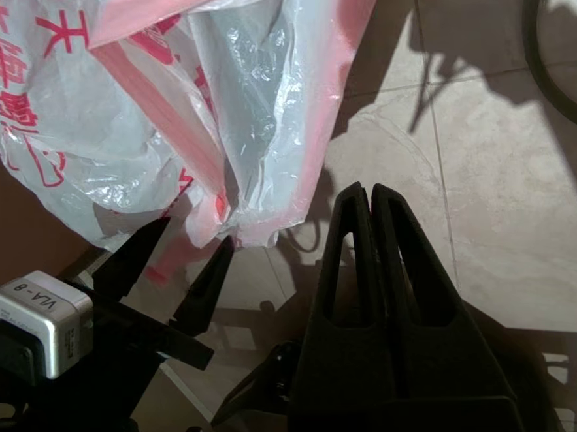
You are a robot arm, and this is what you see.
lens-to-pixel [522, 172] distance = 18 inches.
pixel [19, 200] z-depth = 27 inches.
pixel [84, 251] camera distance = 30 inches.
dist pixel [522, 172] to pixel [560, 307] = 9 inches.
pixel [183, 382] z distance from camera = 44 inches.
